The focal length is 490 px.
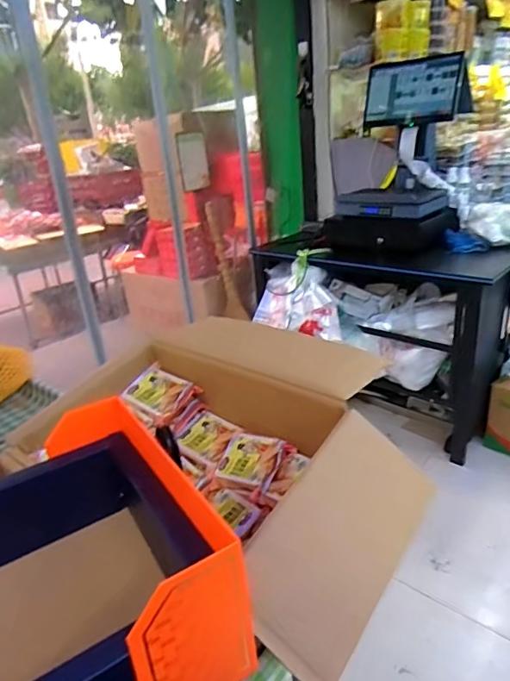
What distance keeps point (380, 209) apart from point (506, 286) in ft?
1.698

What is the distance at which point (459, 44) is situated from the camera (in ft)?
6.999

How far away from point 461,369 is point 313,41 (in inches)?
60.45

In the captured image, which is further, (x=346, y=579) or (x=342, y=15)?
(x=342, y=15)

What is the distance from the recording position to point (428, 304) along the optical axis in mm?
1760

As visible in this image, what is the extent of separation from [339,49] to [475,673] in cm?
228.6

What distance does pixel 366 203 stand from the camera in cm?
183.5

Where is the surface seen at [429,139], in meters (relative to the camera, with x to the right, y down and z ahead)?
(0.667, -0.769, 1.856)

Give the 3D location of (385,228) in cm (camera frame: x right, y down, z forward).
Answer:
(47.2, -40.4, 175.8)

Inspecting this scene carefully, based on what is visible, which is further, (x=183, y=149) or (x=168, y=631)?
(x=183, y=149)

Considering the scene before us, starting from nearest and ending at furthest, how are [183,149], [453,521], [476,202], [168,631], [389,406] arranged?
[168,631] < [453,521] < [476,202] < [389,406] < [183,149]

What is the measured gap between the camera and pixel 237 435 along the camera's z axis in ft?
2.469

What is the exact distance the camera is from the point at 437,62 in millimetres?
1746

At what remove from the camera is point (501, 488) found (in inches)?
64.34

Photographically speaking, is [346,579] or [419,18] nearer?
[346,579]

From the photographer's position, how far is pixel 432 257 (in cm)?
170.8

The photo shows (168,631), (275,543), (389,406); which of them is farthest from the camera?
(389,406)

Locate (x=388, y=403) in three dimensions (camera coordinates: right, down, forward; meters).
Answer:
(0.579, 0.274, 2.101)

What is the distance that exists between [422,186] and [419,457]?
1036 millimetres

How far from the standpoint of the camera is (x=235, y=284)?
2635 mm

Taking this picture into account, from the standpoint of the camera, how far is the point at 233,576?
0.313 m

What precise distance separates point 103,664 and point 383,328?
1.612 m

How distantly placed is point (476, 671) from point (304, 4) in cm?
240.0
